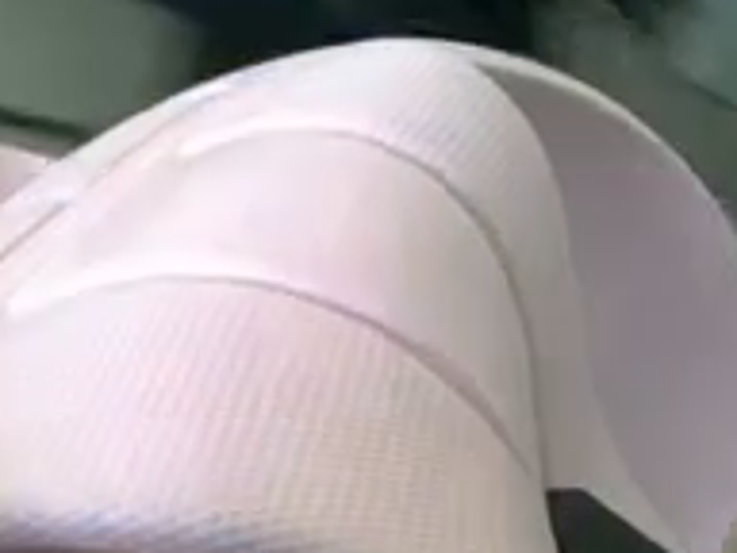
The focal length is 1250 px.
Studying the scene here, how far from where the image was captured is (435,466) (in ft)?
0.285

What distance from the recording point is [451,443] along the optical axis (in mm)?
91

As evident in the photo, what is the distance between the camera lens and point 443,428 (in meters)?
0.092

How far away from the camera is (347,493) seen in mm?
81

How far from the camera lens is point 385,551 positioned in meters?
0.077
